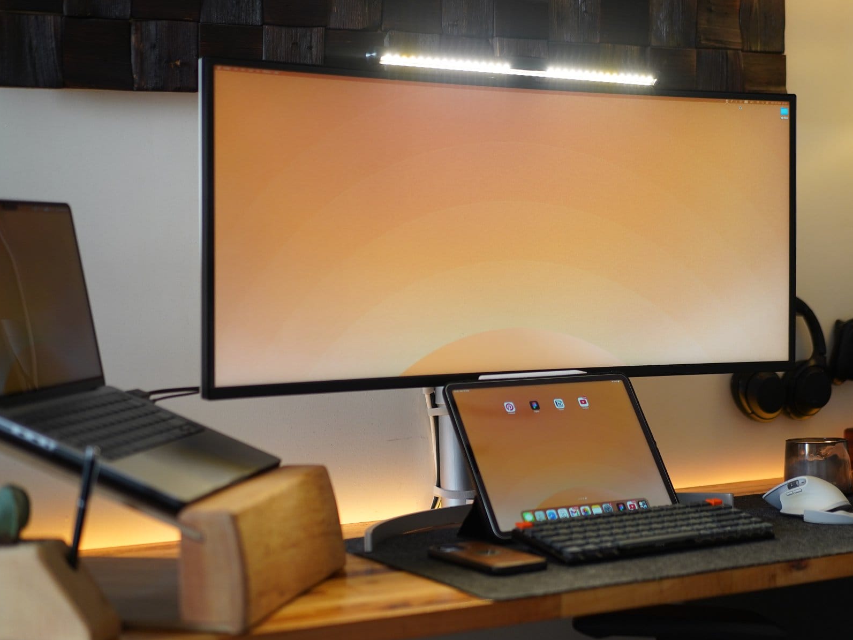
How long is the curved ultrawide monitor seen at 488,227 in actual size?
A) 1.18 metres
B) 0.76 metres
B)
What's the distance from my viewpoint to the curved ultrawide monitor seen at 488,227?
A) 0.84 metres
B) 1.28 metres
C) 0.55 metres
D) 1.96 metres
D)
